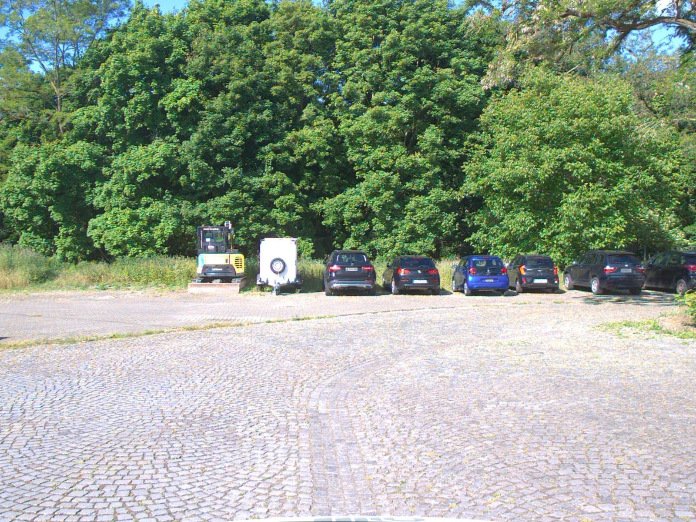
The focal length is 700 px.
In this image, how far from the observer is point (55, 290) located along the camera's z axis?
2871 centimetres

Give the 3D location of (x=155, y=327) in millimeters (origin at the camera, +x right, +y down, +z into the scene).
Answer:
(-4338, 1425, 15781)

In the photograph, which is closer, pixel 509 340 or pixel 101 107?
pixel 509 340

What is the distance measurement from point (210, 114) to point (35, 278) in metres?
13.3

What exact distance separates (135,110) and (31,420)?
108 feet

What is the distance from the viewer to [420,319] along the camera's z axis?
16753 mm

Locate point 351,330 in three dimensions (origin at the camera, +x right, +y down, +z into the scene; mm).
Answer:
(69, 1346, 14281)

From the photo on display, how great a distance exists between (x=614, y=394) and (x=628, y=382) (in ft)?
2.30

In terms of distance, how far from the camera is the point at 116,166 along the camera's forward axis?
37331mm

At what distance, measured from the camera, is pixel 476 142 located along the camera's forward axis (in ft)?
135

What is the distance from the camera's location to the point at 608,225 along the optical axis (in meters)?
34.9

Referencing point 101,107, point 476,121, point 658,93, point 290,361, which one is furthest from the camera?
point 476,121

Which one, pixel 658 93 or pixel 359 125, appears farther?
pixel 359 125

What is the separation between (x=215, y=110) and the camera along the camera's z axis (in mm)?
37560

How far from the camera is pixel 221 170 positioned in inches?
1596

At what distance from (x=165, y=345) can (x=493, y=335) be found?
20.6 feet

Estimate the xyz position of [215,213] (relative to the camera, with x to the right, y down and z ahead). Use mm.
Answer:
(-6877, -2336, 36355)

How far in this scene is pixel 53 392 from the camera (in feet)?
25.7

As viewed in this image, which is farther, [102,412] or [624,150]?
[624,150]

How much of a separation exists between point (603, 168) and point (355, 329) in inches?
933

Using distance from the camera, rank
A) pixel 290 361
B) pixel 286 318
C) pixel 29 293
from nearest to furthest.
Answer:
1. pixel 290 361
2. pixel 286 318
3. pixel 29 293

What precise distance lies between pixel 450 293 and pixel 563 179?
11472mm

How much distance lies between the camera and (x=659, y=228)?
44529 mm
